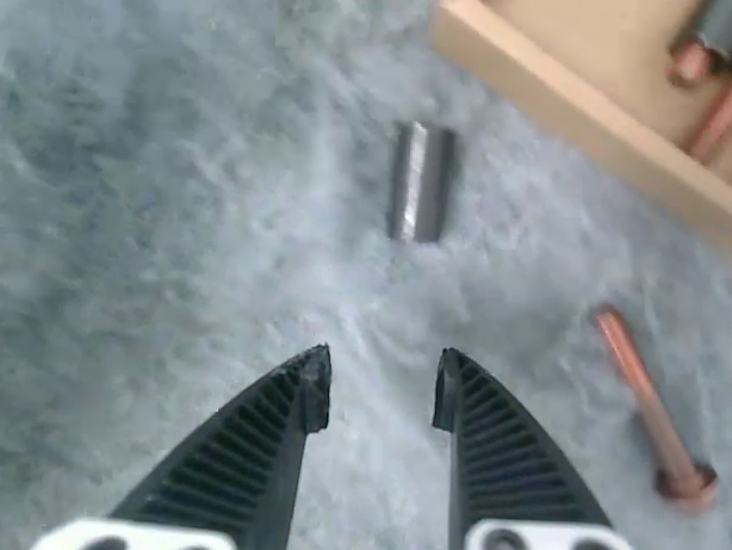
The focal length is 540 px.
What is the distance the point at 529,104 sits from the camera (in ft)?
0.544

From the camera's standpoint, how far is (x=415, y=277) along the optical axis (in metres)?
0.185

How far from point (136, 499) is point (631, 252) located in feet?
0.557

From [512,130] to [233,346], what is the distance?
119 mm

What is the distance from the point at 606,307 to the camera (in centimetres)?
18.9

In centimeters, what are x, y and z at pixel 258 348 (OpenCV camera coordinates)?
(-3.7, 2.6, 18.7)

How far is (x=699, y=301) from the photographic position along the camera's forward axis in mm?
191

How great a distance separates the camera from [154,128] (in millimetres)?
176

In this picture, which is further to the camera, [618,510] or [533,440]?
[618,510]

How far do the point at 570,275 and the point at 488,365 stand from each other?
0.042 m

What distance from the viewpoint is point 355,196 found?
0.593ft

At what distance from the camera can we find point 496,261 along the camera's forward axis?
0.186 m

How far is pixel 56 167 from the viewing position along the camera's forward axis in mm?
177

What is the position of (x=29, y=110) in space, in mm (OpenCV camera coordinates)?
(-108, -53, 174)

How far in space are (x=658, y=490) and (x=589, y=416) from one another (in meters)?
0.037

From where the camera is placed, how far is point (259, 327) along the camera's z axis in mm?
186

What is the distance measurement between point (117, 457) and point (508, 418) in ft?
0.489

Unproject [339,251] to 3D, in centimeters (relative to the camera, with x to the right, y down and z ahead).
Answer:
(-0.9, -0.8, 18.3)

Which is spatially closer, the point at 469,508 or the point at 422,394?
the point at 469,508

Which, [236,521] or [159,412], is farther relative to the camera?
[159,412]
